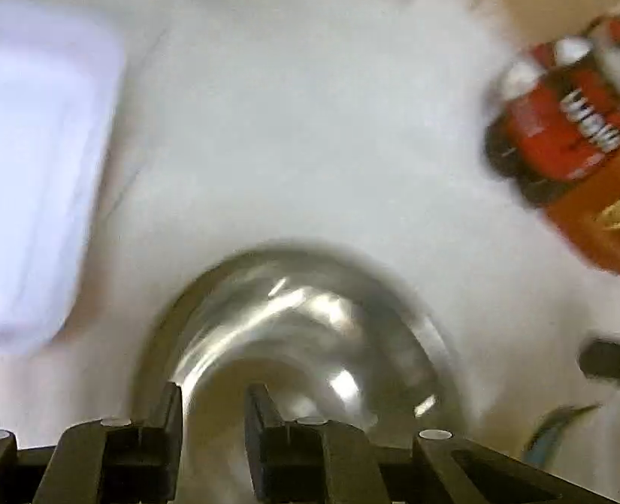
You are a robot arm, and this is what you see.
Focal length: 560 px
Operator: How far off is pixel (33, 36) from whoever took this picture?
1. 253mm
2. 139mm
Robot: 1
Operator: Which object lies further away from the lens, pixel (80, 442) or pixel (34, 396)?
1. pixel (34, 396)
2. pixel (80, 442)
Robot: 1
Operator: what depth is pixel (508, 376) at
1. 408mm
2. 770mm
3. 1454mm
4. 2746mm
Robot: 1
